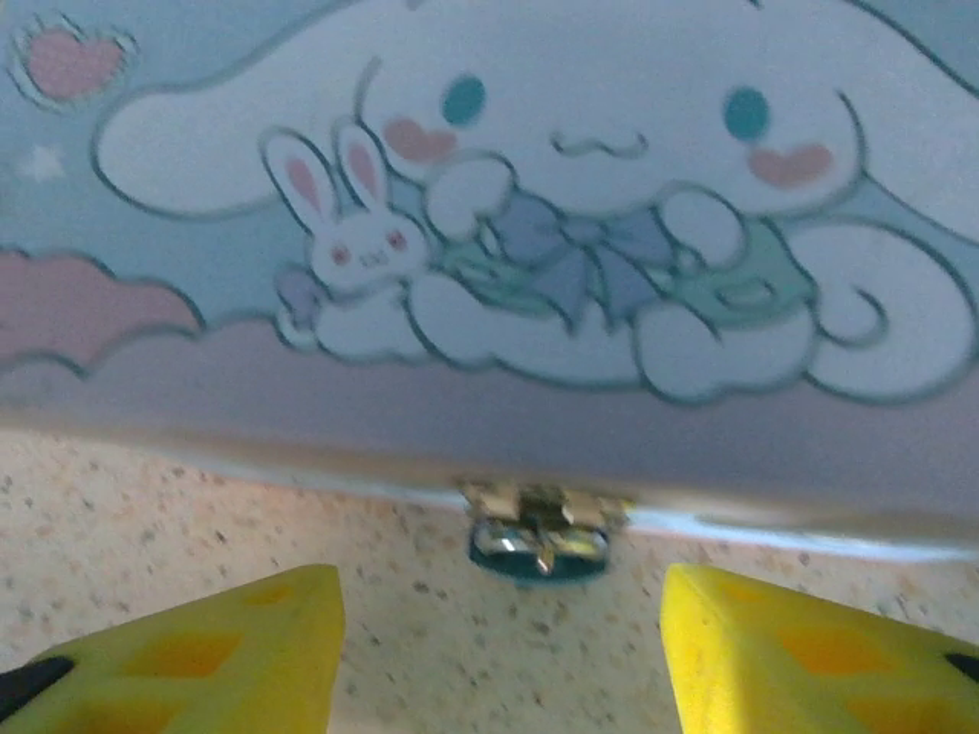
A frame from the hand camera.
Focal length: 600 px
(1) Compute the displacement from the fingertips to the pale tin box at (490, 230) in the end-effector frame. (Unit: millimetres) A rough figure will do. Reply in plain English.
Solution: The end effector reaches the pale tin box at (490, 230) with its fingertips after moving 2 mm to the left, 56 mm up and 1 mm forward.
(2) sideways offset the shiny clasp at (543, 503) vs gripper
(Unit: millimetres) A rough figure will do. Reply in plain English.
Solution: Centering the tool tip on the shiny clasp at (543, 503) calls for a sideways translation of 5 mm to the right.
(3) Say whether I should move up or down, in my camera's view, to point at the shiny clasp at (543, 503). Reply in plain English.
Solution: Judging by the wrist camera, the tool tip reaches alignment with the shiny clasp at (543, 503) by moving up.
